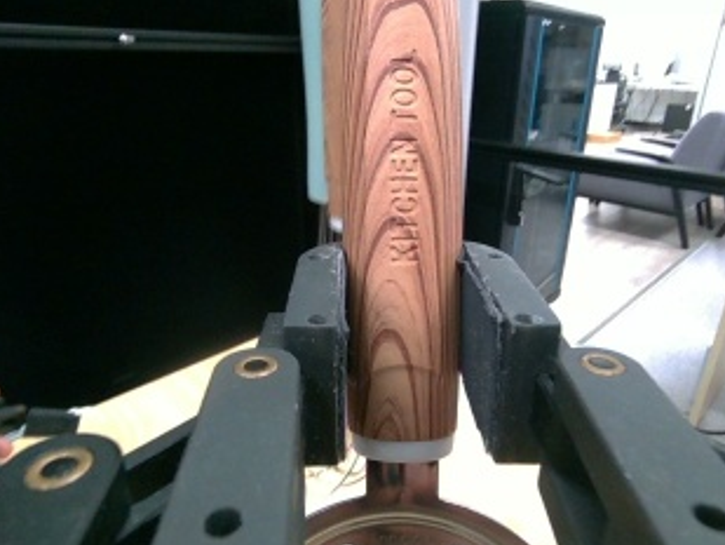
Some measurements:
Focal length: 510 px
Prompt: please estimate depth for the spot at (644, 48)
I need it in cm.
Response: The depth is 381.2 cm.

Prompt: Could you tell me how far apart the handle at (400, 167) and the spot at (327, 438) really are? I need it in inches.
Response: I'd say 1.9 in.

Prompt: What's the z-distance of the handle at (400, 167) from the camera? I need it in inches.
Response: Estimated at 3.7 in.

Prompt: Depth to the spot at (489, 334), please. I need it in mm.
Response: Close to 82 mm.

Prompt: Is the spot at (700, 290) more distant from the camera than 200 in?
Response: No.

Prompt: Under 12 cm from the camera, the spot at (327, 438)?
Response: Yes.

